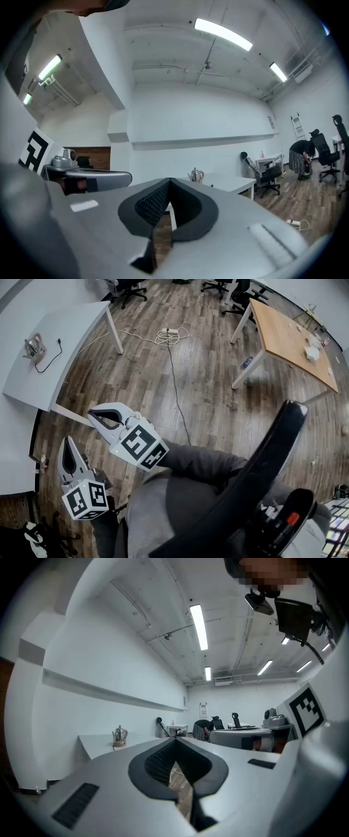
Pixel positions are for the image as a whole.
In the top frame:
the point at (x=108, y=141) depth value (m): 1.46
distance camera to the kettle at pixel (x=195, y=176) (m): 0.95
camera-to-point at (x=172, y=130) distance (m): 1.61
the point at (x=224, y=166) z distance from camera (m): 1.66
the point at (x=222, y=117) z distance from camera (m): 1.83
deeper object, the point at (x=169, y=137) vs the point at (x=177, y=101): point at (x=177, y=101)
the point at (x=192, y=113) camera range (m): 1.76
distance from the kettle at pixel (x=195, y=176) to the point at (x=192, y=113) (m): 1.31
